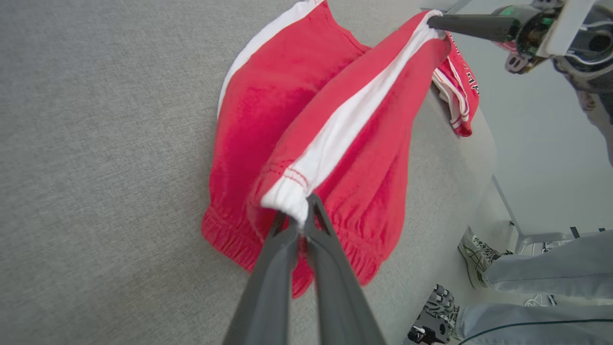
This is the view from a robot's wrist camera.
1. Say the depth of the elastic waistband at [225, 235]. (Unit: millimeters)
159
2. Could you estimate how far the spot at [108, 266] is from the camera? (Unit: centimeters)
12.5
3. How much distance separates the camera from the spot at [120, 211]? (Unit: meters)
0.135
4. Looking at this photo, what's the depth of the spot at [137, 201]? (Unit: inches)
5.5
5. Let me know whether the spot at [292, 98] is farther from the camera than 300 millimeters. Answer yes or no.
no
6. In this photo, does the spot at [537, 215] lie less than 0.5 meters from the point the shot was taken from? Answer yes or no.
no
